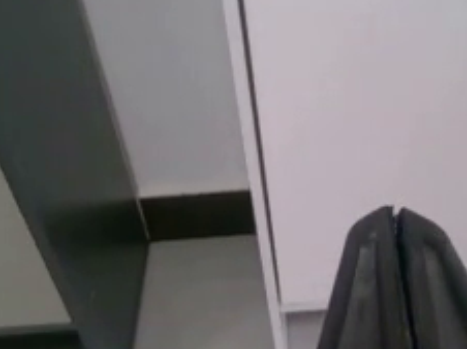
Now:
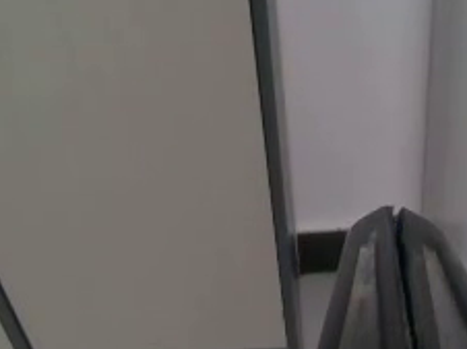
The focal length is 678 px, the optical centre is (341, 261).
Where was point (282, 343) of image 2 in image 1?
[64, 318]
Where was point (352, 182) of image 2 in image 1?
[188, 146]
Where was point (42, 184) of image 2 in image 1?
out of view
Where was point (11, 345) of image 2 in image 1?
out of view
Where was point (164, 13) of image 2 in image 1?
out of view
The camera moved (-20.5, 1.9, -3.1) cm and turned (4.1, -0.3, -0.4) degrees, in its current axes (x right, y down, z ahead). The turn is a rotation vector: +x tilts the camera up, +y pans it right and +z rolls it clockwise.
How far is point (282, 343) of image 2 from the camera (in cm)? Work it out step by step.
Same point in image 1: (64, 318)
Lens distortion: small
Corrected for the turn = (64, 318) rotated by (-4.1, 0.3, 0.4) degrees = (65, 365)
Disparity in x = 65 - 282 = -217 px
Pixels from centre = 65 - 341 = -276 px
Depth = (focal length × move right - pixels from centre × move ahead) / disparity = (678 × (-20.5) - (-276) × (-3.1)) / (-217) = (-13899 - 855.6) / (-217) = -14754.6 / (-217) = 68.0 cm
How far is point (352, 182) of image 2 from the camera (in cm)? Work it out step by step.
Same point in image 1: (188, 146)
Lens distortion: small
Corrected for the turn = (188, 146) rotated by (-4.1, 0.3, 0.4) degrees = (194, 194)
Disparity in x = 194 - 352 = -158 px
Pixels from centre = 194 - 341 = -147 px
Depth = (focal length × move right - pixels from centre × move ahead) / disparity = (678 × (-20.5) - (-147) × (-3.1)) / (-158) = (-13899 - 455.7) / (-158) = -14354.7 / (-158) = 90.9 cm
